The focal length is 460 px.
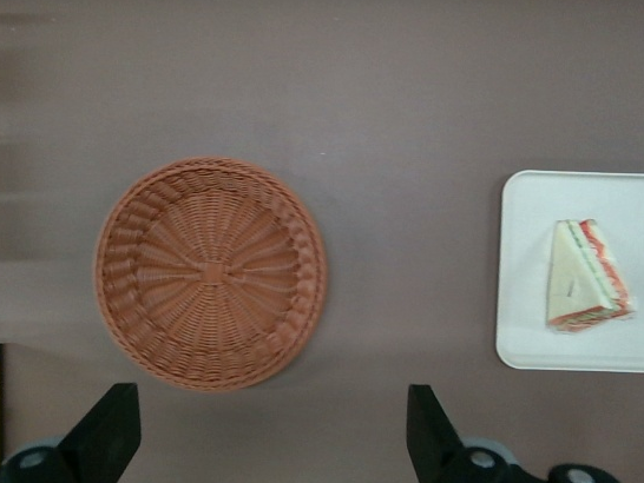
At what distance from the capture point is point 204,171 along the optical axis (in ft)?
1.856

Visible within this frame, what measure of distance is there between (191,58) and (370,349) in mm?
463

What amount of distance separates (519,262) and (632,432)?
278 mm

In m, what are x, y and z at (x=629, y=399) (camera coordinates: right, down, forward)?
(0.414, 0.214, 0.621)

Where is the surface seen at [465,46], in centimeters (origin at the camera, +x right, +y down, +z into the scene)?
(19.2, -26.1, 61.6)

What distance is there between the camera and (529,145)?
2.024ft

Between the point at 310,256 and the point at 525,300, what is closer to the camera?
the point at 310,256

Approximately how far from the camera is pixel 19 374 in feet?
2.033

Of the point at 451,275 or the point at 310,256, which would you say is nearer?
the point at 310,256

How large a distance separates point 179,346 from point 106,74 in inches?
15.09

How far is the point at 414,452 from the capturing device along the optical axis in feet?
0.445

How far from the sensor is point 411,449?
0.141 metres

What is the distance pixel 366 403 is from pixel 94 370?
376 millimetres

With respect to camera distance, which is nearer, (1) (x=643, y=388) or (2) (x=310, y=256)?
(2) (x=310, y=256)

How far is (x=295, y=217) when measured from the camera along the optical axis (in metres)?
0.571

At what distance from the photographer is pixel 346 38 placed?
616 mm

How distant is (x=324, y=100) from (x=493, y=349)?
0.405 m

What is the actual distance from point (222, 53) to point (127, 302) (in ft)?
1.168

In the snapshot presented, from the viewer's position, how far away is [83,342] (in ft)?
2.031

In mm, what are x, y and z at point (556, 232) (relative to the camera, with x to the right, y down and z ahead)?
(311, -12, 612)

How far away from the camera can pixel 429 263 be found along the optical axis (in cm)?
61.8
